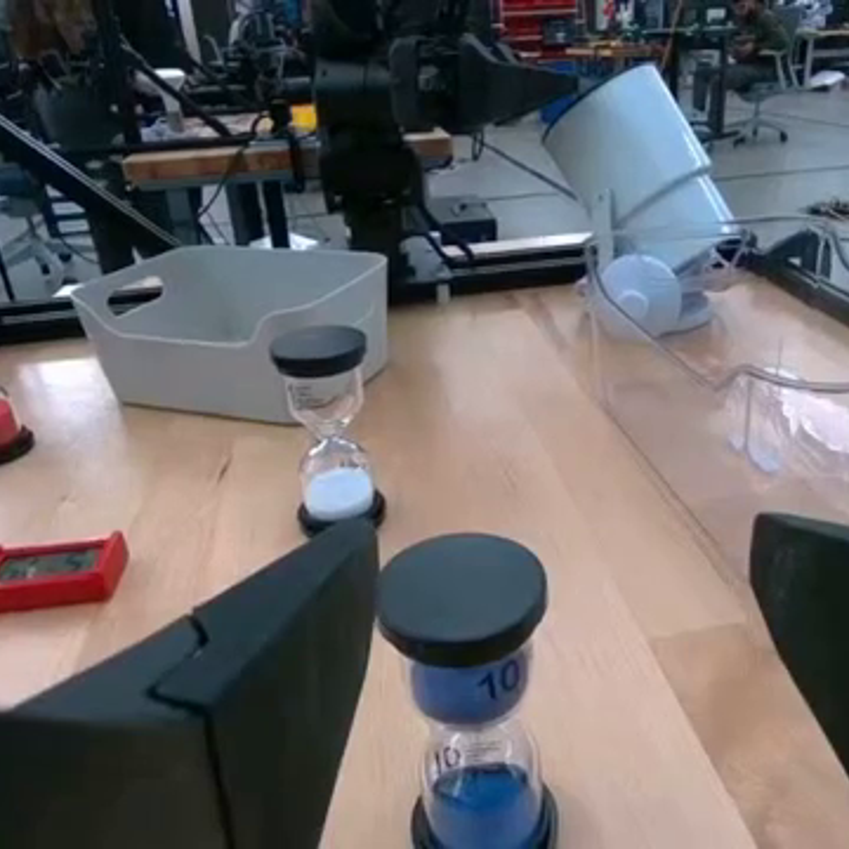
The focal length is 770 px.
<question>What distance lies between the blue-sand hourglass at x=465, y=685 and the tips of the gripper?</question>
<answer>The fingertips are 9.5 cm from the blue-sand hourglass at x=465, y=685.</answer>
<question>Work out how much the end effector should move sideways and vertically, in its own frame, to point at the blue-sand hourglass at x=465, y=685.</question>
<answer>Aligning the claw with the blue-sand hourglass at x=465, y=685 in the gripper's own frame takes 2.0 cm left and 7.2 cm down.</answer>
